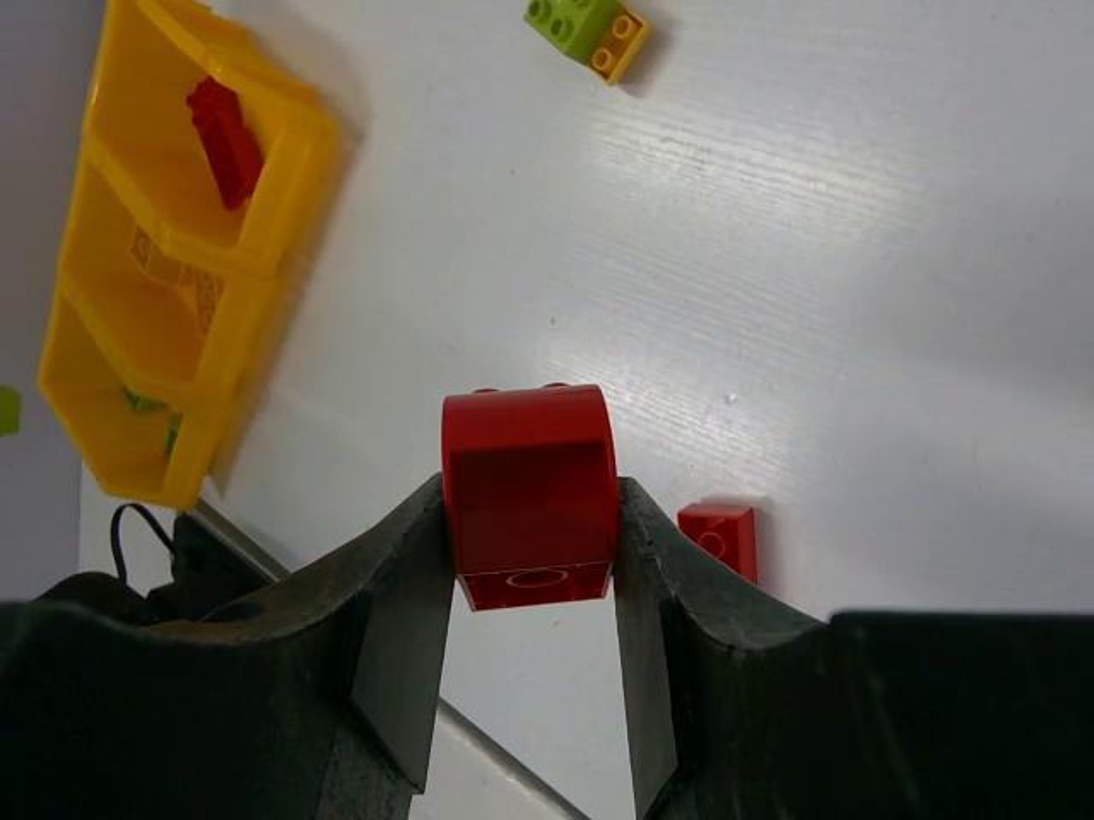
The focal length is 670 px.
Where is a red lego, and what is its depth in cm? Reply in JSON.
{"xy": [530, 453], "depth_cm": 12.4}
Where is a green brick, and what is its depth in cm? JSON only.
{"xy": [575, 24], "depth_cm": 30.2}
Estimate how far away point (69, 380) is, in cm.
59.4
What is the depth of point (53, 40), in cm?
57.6
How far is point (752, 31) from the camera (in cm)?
29.4
